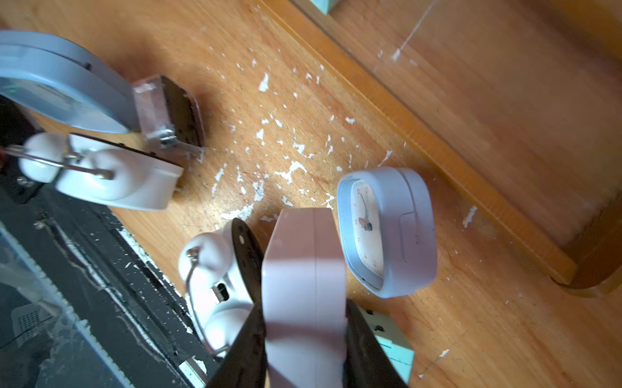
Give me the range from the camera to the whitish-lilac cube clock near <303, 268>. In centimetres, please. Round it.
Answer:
Its depth is about 7cm.
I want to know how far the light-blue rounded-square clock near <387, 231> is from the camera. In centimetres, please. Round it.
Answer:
Estimated at 14cm.
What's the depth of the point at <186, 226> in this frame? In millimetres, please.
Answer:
It's roughly 253mm from the lens.
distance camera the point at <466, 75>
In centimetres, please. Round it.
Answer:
I'd estimate 22cm.
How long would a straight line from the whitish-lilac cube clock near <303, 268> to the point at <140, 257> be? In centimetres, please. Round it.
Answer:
Around 28cm.
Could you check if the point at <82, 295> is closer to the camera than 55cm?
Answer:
Yes
